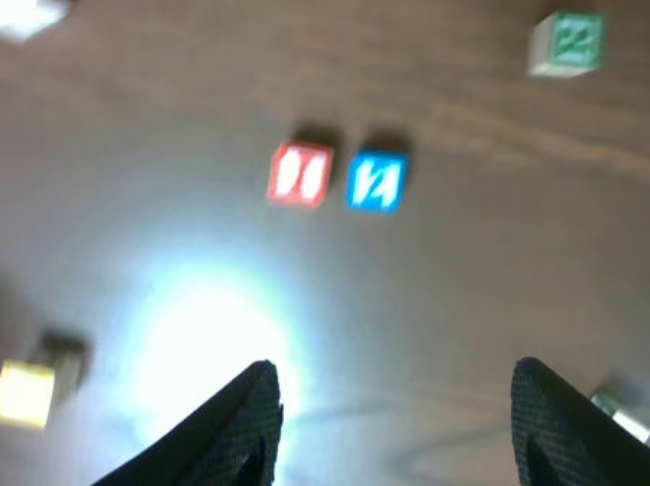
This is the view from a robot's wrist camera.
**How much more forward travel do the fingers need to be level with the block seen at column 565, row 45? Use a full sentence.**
The fingertips would draw level with the block seen at column 565, row 45 after a forward move of 218 mm.

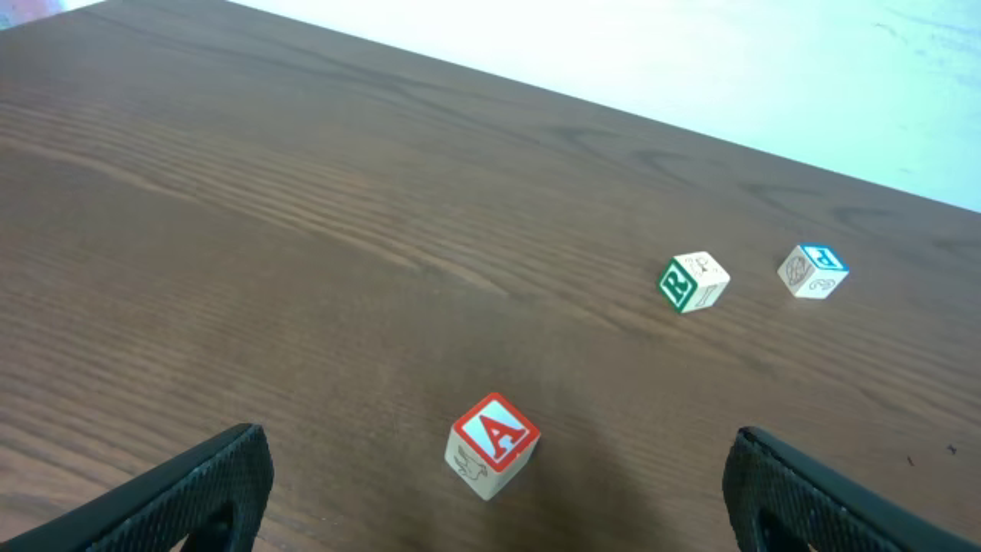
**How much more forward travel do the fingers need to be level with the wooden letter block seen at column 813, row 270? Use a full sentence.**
The fingertips would draw level with the wooden letter block seen at column 813, row 270 after a forward move of 259 mm.

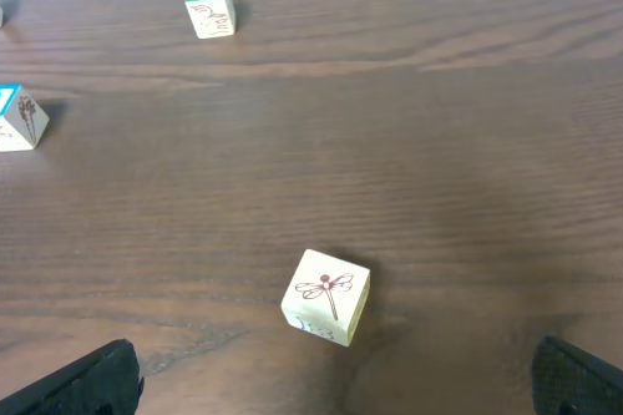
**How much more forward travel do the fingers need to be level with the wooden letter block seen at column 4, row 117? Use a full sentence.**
The fingertips would draw level with the wooden letter block seen at column 4, row 117 after a forward move of 178 mm.

